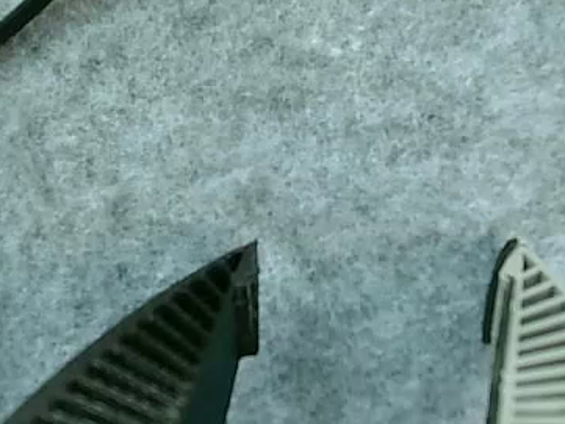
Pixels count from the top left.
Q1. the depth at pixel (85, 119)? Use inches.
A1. Roughly 5.5 in.

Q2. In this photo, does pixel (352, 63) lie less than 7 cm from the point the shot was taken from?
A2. no

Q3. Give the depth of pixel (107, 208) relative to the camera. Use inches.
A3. The camera is 5.5 in from pixel (107, 208).

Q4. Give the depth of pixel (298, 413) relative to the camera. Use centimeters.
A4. It's 13.3 cm away.

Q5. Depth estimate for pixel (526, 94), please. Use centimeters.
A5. Pixel (526, 94) sits about 12.5 cm away.

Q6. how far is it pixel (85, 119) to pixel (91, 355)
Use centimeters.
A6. About 6.1 cm, straight-line.

